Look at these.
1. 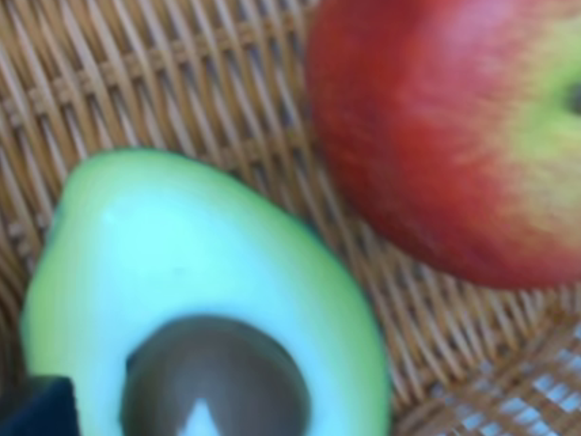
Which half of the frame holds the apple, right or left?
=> right
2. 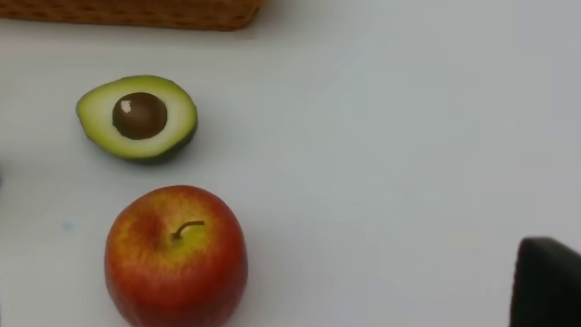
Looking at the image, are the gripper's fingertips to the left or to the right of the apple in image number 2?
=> right
